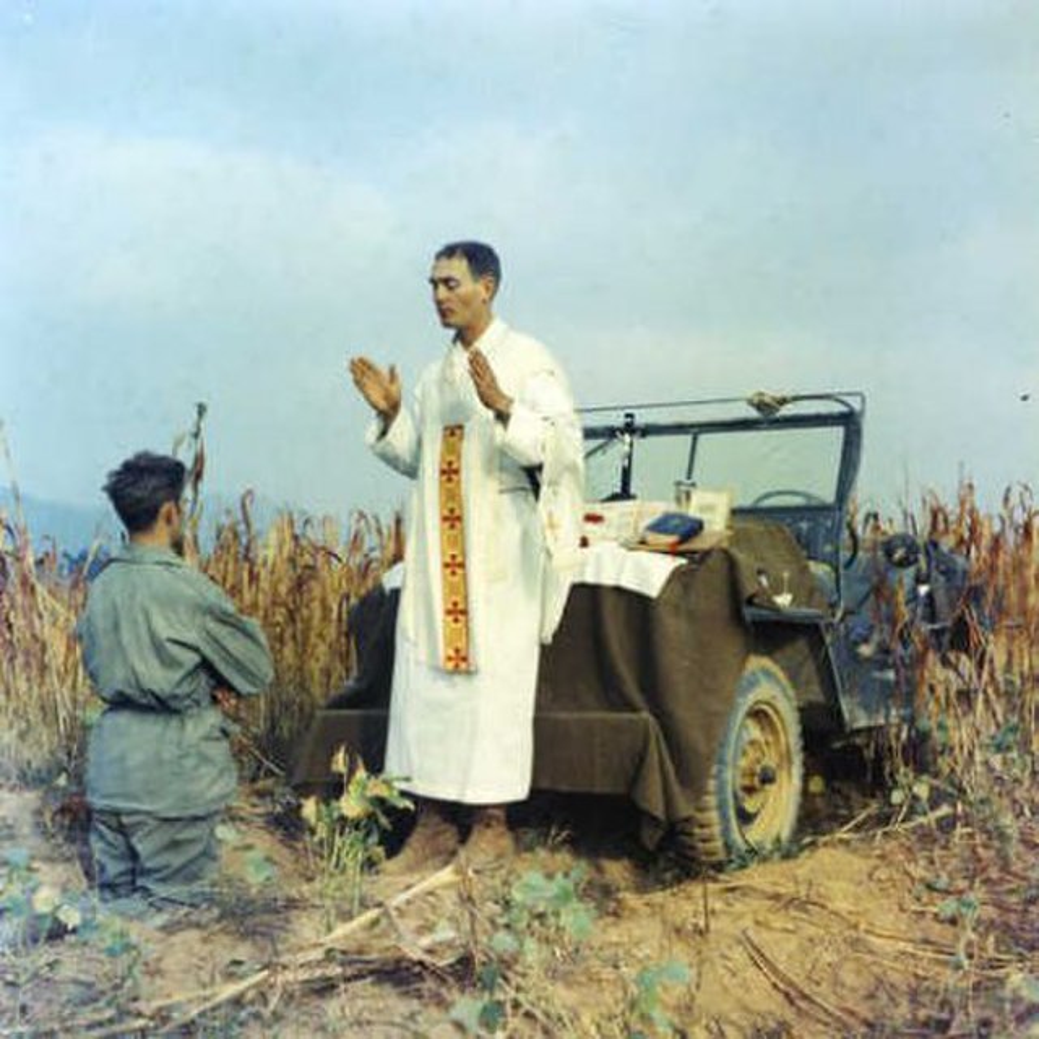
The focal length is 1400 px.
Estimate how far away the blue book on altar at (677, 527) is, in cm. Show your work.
Endpoints: (643, 530), (704, 529)
True size ≈ 20.9 cm
Size in pixels = √((704 - 643)² + (530 - 529)²) = 61 px
Distance from the camera = focal length · true size / size in pixels = 1400 · 20.9 / 61 = 479.7 cm
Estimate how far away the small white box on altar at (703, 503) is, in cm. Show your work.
Endpoints: (674, 501), (732, 501)
True size ≈ 22.0 cm
Size in pixels = 732 - 674 = 58 px
Distance from the camera = focal length · true size / size in pixels = 1400 · 22.0 / 58 = 531.0 cm
